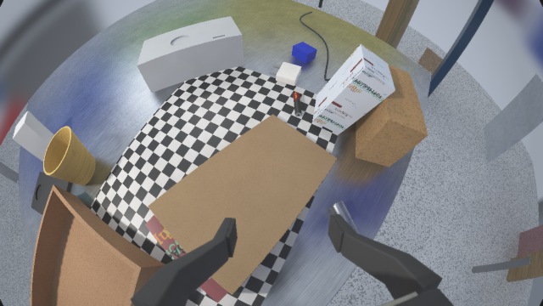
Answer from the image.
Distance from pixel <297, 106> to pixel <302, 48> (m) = 0.15
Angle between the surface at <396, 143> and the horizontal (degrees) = 90
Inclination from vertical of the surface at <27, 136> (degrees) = 0
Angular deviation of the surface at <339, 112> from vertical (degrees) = 0
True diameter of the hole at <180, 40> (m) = 0.04
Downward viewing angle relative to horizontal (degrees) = 63
